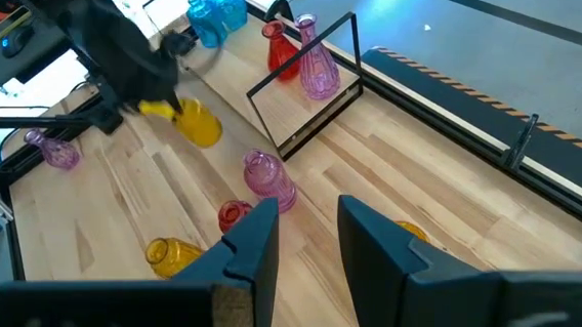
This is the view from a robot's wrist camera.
Prompt: How wide is the ribbed pink vase located at 266,178 where the fingers would close on it? Tell me briefly.
Response: The ribbed pink vase located at 266,178 measures 2.1 in across.

Prompt: Estimate how far the yellow vase located at 196,122 lies from the ribbed pink vase located at 266,178 in the physical scene. Answer in a sentence.
Response: In the real scene, the ribbed pink vase located at 266,178 and the yellow vase located at 196,122 are separated by 6.4 in, point to point.

Prompt: What's the range from the camera to the yellow vase located at 196,122? Answer in a sentence.
Response: From where the picture was taken, the yellow vase located at 196,122 is about 21.5 in away.

